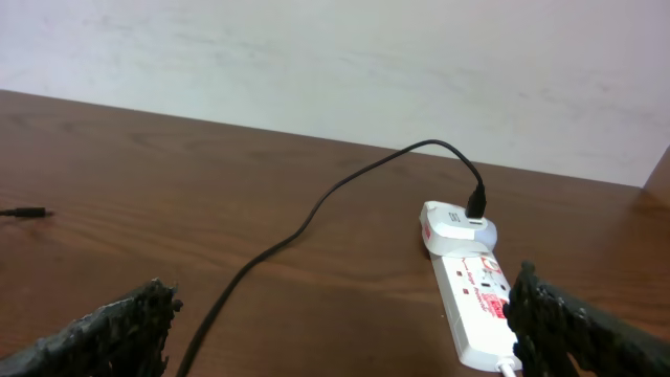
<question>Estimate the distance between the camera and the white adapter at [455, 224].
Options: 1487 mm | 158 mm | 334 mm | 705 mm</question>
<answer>334 mm</answer>
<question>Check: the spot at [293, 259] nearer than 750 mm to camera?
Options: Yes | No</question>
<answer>Yes</answer>
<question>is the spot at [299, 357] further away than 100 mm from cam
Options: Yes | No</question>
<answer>Yes</answer>
